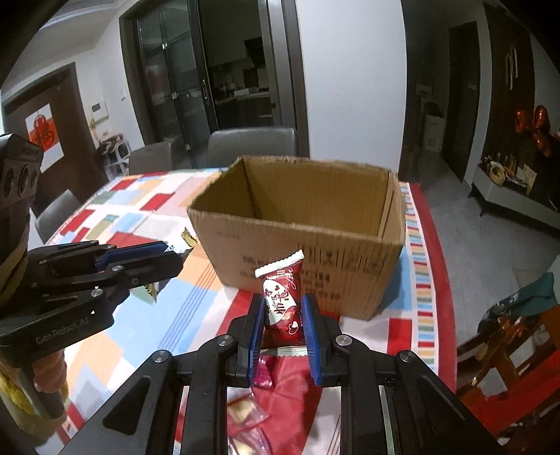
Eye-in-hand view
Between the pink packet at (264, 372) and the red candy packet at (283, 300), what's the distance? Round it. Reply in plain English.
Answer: Roughly 15 cm.
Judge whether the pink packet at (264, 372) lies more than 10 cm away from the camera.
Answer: yes
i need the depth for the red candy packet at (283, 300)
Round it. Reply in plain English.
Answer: About 12 cm.
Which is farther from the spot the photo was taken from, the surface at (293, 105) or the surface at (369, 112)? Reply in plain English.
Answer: The surface at (293, 105) lies farther out.
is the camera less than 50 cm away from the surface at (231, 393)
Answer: yes
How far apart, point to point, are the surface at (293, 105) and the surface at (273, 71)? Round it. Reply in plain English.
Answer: Around 36 cm.
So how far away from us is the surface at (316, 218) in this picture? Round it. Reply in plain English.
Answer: 35 cm from the camera.
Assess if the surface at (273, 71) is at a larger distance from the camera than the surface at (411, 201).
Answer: yes
